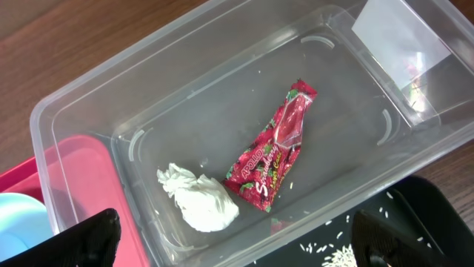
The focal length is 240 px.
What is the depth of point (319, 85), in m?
0.268
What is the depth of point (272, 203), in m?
0.246
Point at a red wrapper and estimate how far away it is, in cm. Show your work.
Pixel: (259, 170)
Endpoints: (245, 198), (304, 82)
Size in the image = √((304 - 245)² + (198 - 82)²) = 130 px
Actual size ≈ 13.3 cm
Depth = focal length × actual size / size in the image = 240 × 13.3 / 130 = 24.6 cm
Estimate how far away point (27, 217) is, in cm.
27.0
